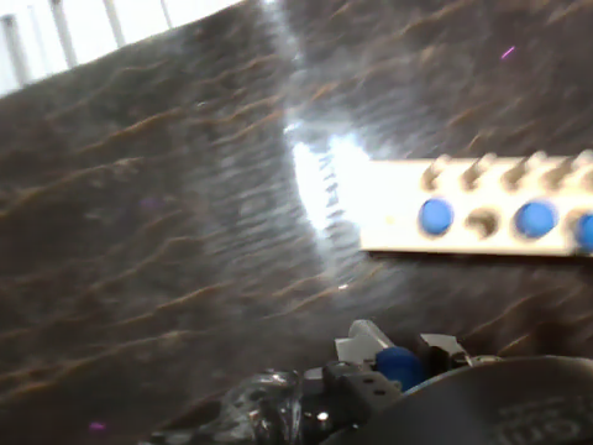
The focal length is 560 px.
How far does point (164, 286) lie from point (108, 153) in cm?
11.9

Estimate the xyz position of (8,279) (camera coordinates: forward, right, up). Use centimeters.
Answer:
(46.6, -23.9, -4.8)

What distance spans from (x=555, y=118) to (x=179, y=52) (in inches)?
11.84

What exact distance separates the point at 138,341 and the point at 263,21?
278 mm

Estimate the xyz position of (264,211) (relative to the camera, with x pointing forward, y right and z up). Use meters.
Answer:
(0.448, -0.025, 0.008)

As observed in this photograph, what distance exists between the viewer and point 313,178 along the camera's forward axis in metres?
0.445

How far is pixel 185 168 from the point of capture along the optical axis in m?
0.456

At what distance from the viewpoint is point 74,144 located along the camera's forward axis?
0.467 meters

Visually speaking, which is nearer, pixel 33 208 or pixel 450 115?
pixel 450 115

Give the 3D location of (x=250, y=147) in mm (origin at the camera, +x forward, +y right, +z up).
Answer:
(452, -37, 60)

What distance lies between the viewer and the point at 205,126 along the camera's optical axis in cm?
45.6

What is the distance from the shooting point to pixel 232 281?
448 millimetres

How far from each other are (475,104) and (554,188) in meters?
0.087

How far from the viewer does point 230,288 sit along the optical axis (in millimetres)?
448

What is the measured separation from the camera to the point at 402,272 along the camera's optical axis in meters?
0.436

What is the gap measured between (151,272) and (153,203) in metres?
0.056

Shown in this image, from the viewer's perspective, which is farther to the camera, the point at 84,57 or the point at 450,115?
the point at 84,57

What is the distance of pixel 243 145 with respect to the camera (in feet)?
1.484

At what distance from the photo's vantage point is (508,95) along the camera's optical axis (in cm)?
43.2

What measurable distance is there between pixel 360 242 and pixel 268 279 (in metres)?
0.078
